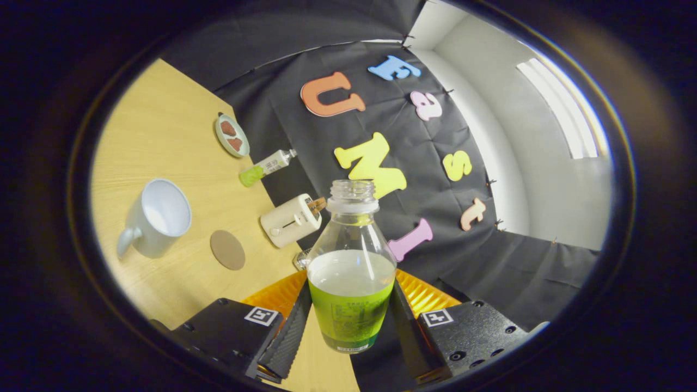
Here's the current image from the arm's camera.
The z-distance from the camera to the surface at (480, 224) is 98.8 centimetres.
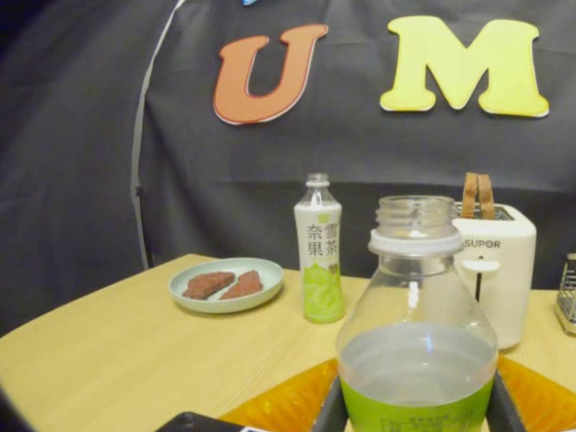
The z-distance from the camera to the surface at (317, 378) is 12.2 centimetres.
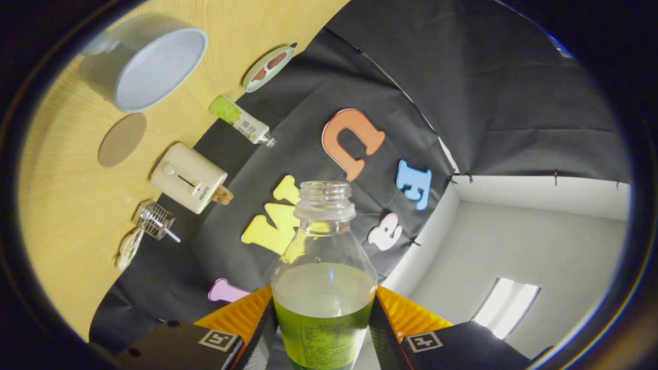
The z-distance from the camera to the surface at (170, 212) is 58.5 centimetres.
